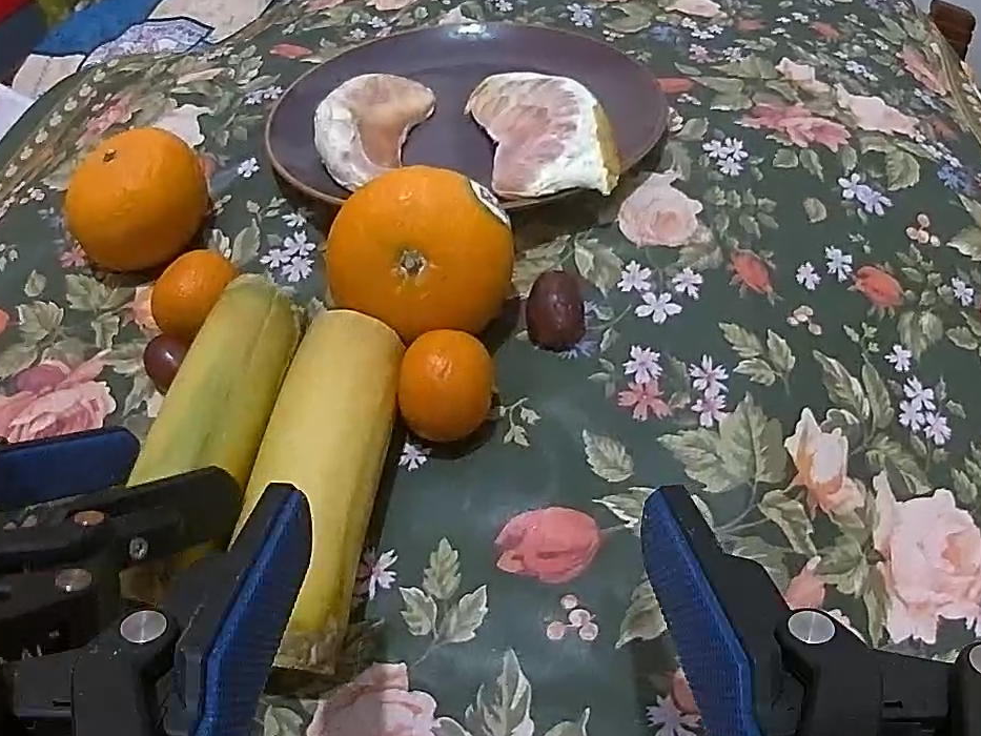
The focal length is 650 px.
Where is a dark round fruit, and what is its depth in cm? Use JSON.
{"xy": [557, 295], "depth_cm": 21.5}
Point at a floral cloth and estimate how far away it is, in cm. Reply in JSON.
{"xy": [838, 333], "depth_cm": 21.9}
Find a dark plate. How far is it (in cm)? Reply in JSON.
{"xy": [452, 58], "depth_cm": 35.1}
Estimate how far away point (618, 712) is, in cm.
14.0
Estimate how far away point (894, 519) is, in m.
0.18
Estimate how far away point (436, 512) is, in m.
0.18
